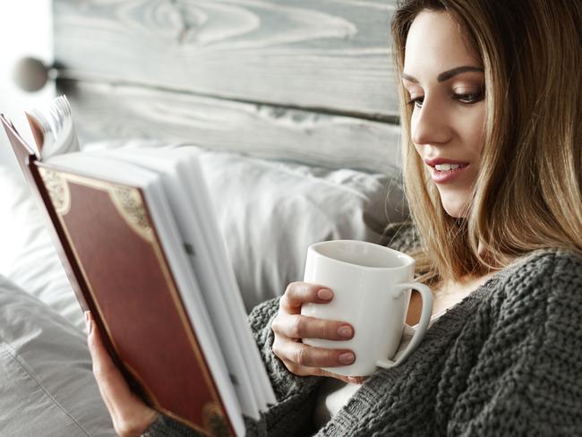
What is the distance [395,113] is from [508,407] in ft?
2.36

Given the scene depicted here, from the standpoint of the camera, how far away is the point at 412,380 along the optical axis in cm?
69

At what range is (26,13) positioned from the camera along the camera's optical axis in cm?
210

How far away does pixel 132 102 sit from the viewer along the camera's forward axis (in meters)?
1.81

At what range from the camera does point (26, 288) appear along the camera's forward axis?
127 cm

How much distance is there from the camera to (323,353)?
686 millimetres

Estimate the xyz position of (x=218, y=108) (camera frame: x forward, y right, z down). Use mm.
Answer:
(1591, -174, -265)

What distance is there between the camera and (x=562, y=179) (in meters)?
0.71

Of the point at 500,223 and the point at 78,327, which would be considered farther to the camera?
the point at 78,327

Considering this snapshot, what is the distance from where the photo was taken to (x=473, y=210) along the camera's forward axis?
2.58 feet

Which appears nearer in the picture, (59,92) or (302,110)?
(302,110)

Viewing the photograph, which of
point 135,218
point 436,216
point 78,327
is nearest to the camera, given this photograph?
point 135,218

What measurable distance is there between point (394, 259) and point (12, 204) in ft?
3.43

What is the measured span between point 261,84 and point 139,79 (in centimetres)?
47

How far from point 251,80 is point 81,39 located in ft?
2.31

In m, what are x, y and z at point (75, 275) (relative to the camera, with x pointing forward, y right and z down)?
(0.64, -0.21, 0.06)

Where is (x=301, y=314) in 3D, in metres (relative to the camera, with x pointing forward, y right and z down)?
(0.71, 0.01, 0.10)

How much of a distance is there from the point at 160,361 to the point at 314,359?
0.18m

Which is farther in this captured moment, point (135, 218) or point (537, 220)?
point (537, 220)

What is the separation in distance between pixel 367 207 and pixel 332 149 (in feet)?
1.05

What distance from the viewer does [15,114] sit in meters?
2.20

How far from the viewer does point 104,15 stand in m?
1.83

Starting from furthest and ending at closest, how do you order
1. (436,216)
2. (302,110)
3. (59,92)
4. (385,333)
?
1. (59,92)
2. (302,110)
3. (436,216)
4. (385,333)
